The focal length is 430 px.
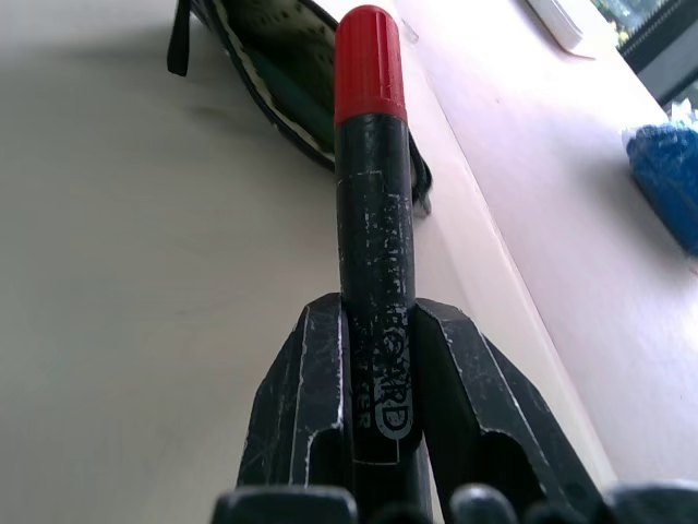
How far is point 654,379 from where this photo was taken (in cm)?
31.3

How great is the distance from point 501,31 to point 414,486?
0.591 meters

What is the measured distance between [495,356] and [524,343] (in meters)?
0.226

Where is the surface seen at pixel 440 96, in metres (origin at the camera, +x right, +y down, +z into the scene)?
(0.087, -0.148, 0.384)

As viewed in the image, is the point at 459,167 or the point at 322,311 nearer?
the point at 322,311

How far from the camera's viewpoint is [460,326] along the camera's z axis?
79 millimetres

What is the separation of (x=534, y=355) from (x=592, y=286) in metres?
0.110

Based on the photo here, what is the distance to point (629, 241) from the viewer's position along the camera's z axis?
1.311 ft

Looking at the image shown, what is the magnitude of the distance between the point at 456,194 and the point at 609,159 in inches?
10.28

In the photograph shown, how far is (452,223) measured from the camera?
0.994ft

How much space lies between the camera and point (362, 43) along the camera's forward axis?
0.102 metres

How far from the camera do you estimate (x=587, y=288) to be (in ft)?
1.096

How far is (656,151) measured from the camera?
41.0cm

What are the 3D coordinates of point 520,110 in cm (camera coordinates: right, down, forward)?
(18.2, -15.5, 43.9)

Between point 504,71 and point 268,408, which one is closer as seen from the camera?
point 268,408

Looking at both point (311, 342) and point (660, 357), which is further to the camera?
point (660, 357)

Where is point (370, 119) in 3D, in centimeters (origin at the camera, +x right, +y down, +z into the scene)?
(0.6, -3.2, 9.7)

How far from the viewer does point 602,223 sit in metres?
0.396

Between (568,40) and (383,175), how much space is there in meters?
0.596

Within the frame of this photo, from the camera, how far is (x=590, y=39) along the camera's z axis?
0.567 metres

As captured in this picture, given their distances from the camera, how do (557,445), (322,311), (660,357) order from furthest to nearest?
(660,357)
(322,311)
(557,445)

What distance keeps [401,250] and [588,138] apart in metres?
0.484

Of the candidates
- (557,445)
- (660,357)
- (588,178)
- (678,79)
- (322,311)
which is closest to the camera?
(557,445)
